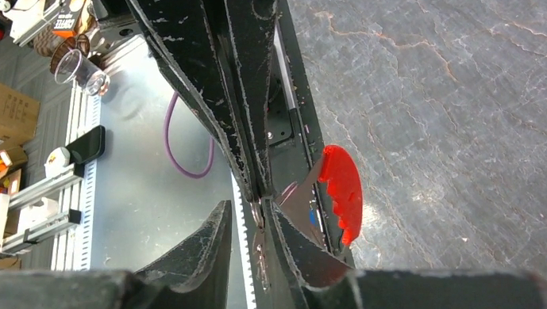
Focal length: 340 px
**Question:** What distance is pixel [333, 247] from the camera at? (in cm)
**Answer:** 44.5 cm

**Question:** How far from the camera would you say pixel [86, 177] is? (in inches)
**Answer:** 28.7 in

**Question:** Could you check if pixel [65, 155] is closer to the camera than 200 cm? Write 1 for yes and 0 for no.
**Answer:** 1

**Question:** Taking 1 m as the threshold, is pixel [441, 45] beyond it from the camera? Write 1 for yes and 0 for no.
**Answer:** 0

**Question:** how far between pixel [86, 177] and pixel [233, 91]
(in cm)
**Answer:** 73.2 cm

